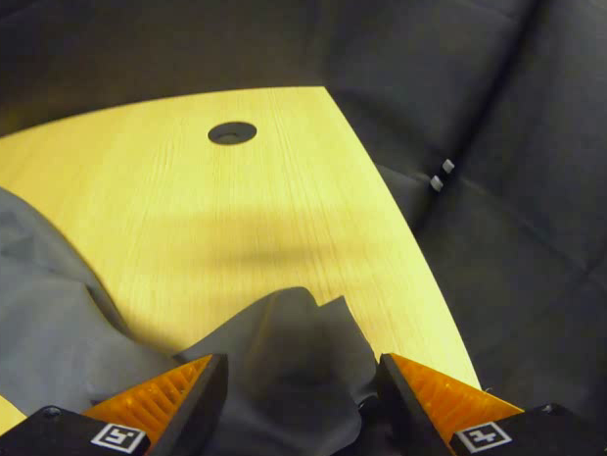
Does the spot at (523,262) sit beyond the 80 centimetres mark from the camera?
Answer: nope
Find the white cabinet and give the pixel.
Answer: white cabinet not visible
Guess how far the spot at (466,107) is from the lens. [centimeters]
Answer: 37.2 centimetres
